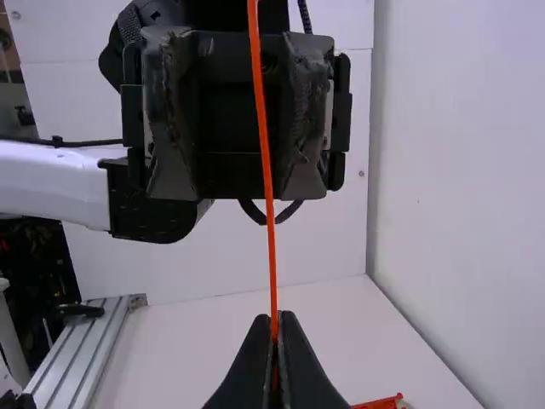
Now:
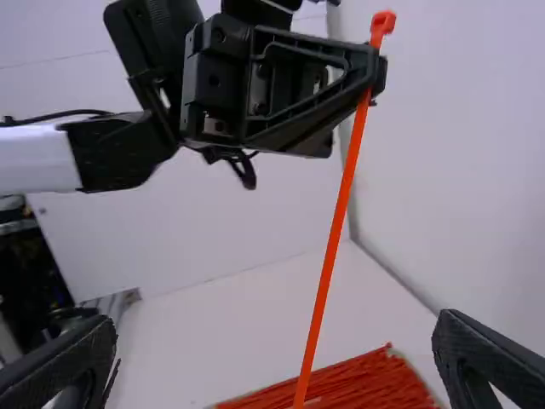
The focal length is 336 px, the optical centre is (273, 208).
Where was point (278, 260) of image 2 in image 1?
[289, 285]
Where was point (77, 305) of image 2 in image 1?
[82, 302]
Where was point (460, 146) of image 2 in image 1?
[499, 201]
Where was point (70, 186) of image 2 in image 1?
moved
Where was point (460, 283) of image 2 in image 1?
[481, 340]
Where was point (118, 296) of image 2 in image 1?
[125, 299]
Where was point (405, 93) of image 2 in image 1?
[446, 137]
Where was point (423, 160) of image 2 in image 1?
[456, 208]
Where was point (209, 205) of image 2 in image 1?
[229, 221]
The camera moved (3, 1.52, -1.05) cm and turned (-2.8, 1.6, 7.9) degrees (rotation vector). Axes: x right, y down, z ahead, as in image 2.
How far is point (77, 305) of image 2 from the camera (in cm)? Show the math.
In image 1: (82, 302)
Lens distortion: small
With the camera's turn undone = (82, 302) rotated by (2.8, -1.6, -7.9) degrees = (86, 312)
Disparity in x = 86 - 77 = 9 px, too small to triangulate
Estimated depth ~ 84.8 cm
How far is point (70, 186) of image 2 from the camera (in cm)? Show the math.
In image 1: it moved, so can't triangulate
Estimated depth ~ 26.3 cm
